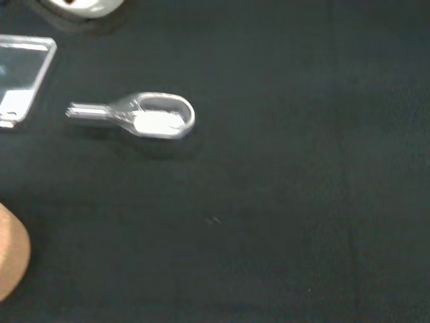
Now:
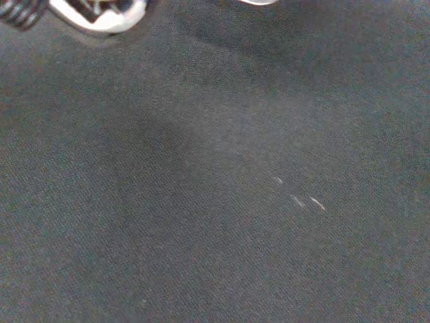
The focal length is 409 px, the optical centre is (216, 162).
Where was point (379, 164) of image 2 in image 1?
[246, 197]
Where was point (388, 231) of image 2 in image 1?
[253, 225]
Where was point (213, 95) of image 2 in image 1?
[167, 183]
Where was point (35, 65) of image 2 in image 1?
[84, 188]
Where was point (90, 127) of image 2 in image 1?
[115, 210]
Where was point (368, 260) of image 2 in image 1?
[245, 239]
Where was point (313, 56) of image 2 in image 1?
[209, 154]
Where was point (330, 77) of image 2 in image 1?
[219, 162]
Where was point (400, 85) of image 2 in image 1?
[251, 159]
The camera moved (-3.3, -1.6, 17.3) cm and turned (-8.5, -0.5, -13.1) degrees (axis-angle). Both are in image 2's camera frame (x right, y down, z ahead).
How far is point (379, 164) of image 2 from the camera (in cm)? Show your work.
Same point in image 1: (246, 197)
Lens distortion: small
Without the rotation = (246, 197) rotated by (8.5, 0.5, 13.1) degrees = (248, 143)
Shift in x = 248 - 379 = -131 px
Pixels from centre = 248 - 216 = 32 px
Depth = (focal length × move right - pixels from centre × move ahead) / shift = (409 × (-3.3) - 32 × 17.3) / (-131) = (-1349.7 - 553.6) / (-131) = -1903.3 / (-131) = 14.5 cm
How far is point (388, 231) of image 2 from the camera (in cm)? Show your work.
Same point in image 1: (253, 225)
Lens distortion: small
Without the rotation = (253, 225) rotated by (8.5, 0.5, 13.1) degrees = (248, 171)
Shift in x = 248 - 388 = -140 px
Pixels from centre = 248 - 216 = 32 px
Depth = (focal length × move right - pixels from centre × move ahead) / shift = (409 × (-3.3) - 32 × 17.3) / (-140) = (-1349.7 - 553.6) / (-140) = -1903.3 / (-140) = 13.6 cm
